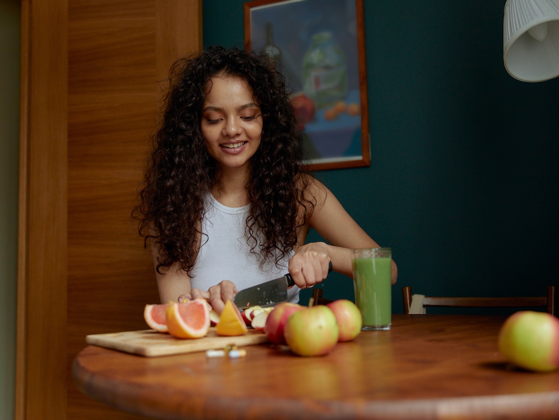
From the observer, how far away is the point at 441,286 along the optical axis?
2.28 metres

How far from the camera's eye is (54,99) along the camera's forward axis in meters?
2.68

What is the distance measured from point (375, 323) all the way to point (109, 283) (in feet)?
5.64

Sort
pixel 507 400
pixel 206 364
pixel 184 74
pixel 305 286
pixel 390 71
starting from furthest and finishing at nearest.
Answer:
pixel 390 71, pixel 184 74, pixel 305 286, pixel 206 364, pixel 507 400

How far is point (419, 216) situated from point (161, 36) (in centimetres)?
147

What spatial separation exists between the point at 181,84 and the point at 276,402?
4.81 feet

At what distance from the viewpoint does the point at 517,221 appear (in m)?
2.15

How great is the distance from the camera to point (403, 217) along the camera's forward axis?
2.36 m

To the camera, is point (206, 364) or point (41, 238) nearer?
point (206, 364)

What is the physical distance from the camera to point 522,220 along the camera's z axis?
84.5 inches

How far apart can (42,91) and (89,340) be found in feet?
6.78

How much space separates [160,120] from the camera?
2.43m

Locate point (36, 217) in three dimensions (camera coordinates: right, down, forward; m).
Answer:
(-1.22, 0.04, 2.67)

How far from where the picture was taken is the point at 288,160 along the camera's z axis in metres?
1.90

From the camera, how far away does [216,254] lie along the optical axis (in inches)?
70.6

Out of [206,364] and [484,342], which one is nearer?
[206,364]

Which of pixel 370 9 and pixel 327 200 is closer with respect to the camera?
pixel 327 200

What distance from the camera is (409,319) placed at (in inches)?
54.4

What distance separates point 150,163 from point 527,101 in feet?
5.32

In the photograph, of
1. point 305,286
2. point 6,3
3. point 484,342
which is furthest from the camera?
point 6,3

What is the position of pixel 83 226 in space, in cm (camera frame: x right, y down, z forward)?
(-95, 8, 258)

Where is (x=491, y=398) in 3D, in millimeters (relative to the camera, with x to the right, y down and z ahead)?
(211, 187, 523)

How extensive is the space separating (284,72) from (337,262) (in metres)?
1.34
